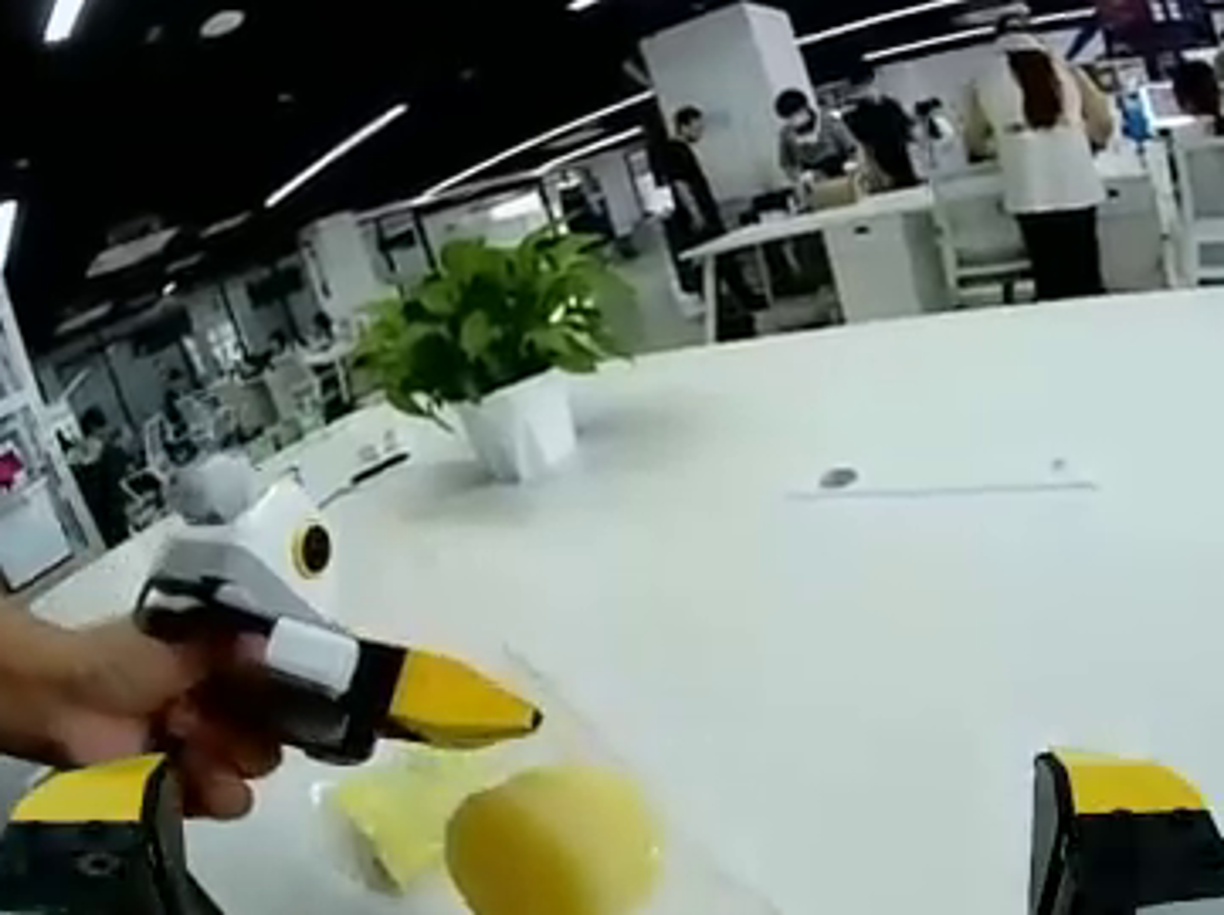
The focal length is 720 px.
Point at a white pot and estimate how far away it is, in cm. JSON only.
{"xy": [523, 425], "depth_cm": 92.3}
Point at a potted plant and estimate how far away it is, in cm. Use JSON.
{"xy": [479, 347], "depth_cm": 82.4}
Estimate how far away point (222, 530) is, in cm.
27.5
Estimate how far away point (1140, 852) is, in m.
0.06
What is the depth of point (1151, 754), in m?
0.25
